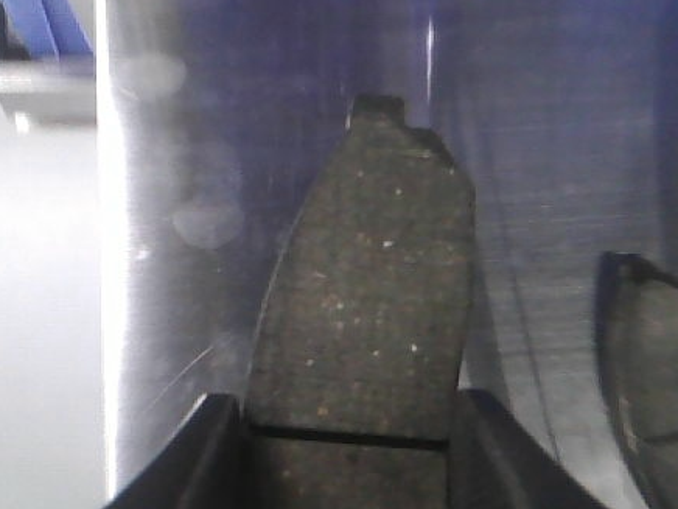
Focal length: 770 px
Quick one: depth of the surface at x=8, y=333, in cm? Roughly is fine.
104
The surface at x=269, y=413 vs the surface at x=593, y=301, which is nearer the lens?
surface at x=269, y=413
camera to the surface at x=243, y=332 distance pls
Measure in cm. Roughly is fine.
27
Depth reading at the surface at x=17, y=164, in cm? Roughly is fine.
109
